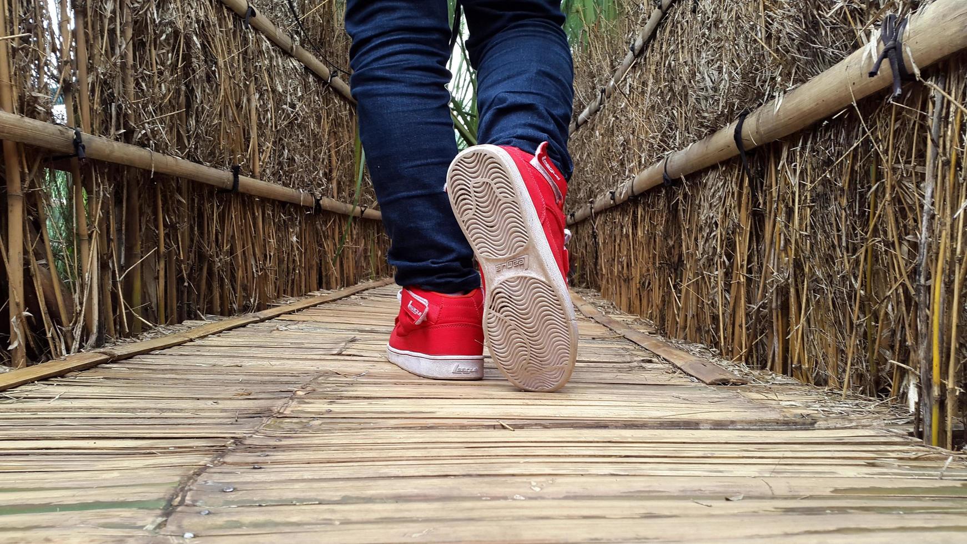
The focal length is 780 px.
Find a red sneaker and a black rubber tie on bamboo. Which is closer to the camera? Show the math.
Red sneaker: at (518, 260), depth: about 91.8 cm
Black rubber tie on bamboo: at (892, 52), depth: about 76.3 cm
Depths: 76.3 < 91.8
Answer: black rubber tie on bamboo
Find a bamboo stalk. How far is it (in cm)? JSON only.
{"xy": [921, 268], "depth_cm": 73.7}
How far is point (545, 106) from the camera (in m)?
1.01
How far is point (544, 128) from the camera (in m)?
1.00
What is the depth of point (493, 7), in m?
1.09
